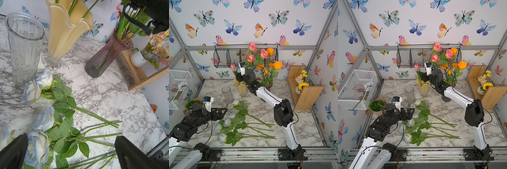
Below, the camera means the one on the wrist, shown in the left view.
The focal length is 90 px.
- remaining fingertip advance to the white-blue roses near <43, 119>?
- 12.8 cm
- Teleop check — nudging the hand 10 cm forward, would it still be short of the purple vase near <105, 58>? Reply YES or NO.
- YES
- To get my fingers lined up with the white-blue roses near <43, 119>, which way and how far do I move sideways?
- left: 7.4 cm
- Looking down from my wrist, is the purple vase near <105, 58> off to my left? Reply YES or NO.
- NO
